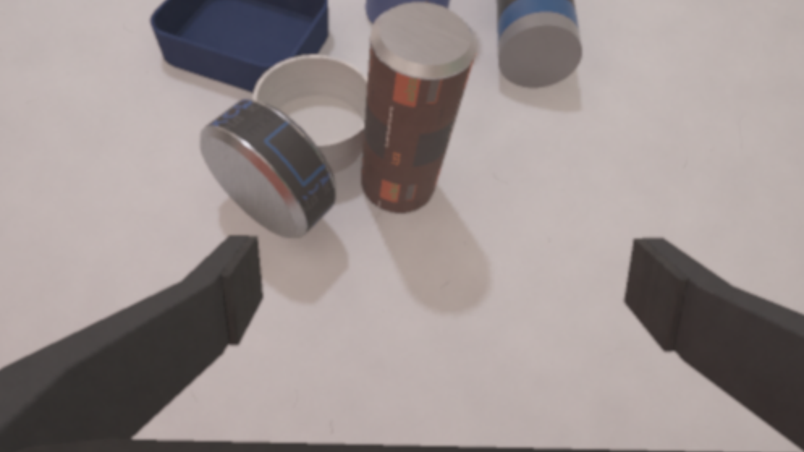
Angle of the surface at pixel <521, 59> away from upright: 0 deg
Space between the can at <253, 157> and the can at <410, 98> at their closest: 2.6 cm
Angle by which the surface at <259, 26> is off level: 0 deg
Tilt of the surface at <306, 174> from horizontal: 50 deg
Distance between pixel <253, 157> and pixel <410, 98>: 8.7 cm
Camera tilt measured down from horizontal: 61 deg
